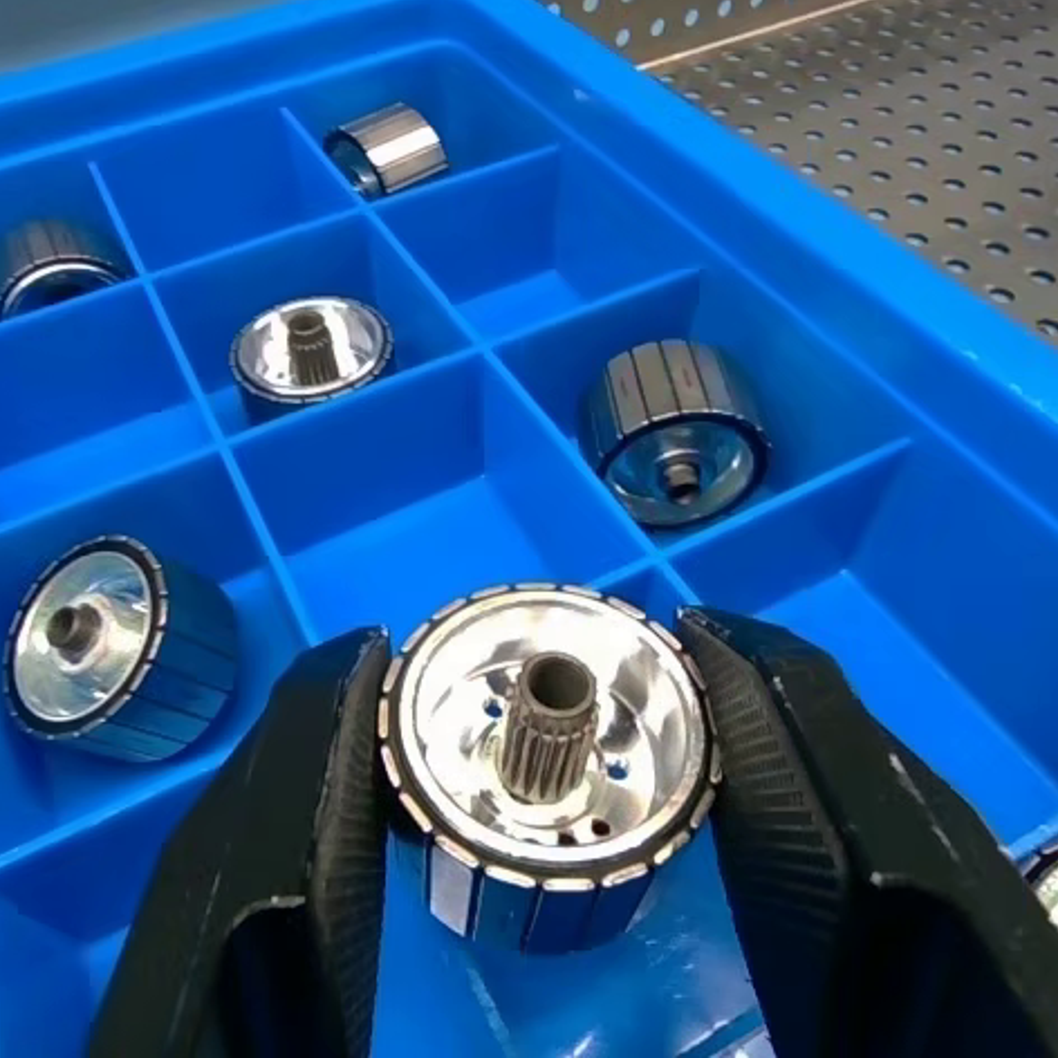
**the metal roller, width
I need it in inches. Just the number.**
1.3

**Estimate the camera's range to the metal roller. I need it in inches. Just the number.**
3.5

